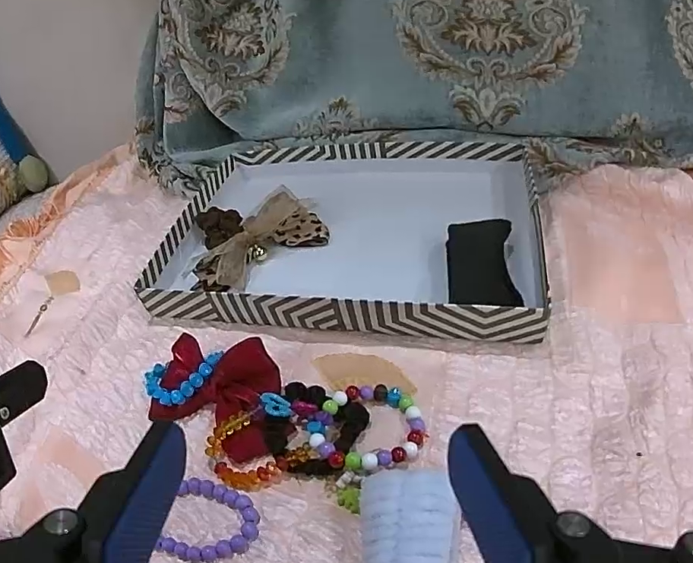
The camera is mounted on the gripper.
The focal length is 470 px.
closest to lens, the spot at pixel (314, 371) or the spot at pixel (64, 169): The spot at pixel (314, 371)
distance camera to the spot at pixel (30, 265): 492 millimeters
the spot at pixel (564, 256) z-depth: 361 millimeters
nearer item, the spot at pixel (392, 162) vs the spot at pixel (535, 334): The spot at pixel (535, 334)
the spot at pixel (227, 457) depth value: 273 millimeters
